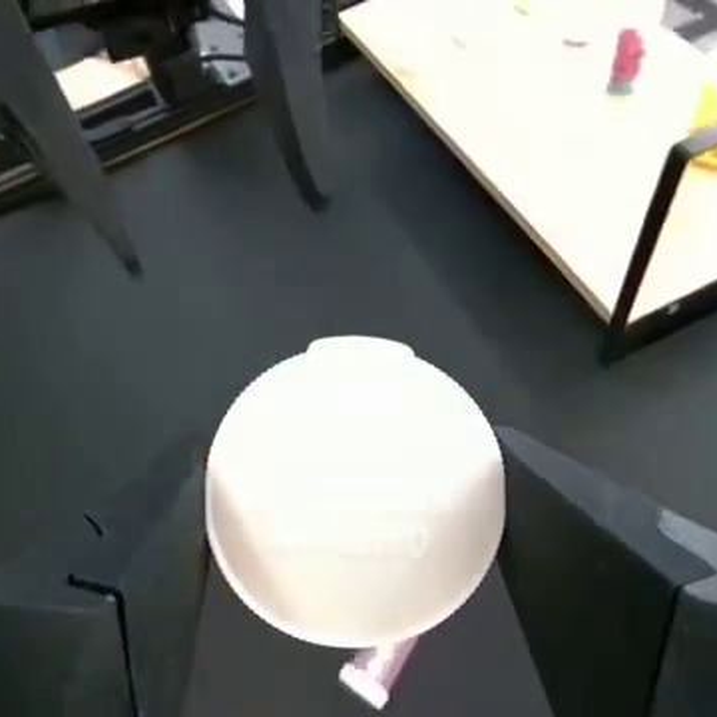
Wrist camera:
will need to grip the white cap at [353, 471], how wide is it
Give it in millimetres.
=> Around 43 mm
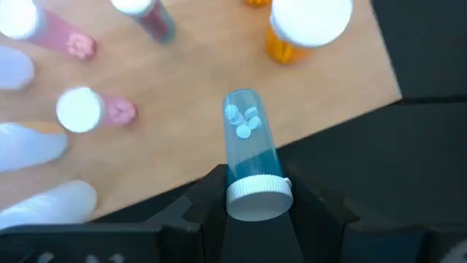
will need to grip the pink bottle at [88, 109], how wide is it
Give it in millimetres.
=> Around 22 mm
